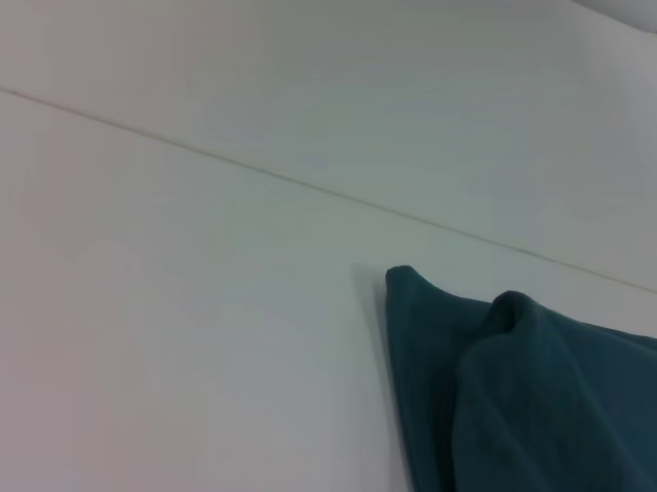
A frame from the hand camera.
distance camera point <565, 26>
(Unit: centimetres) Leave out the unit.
75.2
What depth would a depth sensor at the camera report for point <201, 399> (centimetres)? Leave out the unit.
22.1
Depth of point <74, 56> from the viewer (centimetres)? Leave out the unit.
33.9
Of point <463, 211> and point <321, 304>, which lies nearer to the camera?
point <321, 304>
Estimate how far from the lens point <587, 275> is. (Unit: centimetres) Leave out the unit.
37.3
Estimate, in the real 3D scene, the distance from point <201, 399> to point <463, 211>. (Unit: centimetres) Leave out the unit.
21.2
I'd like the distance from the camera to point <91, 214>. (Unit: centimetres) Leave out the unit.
26.3
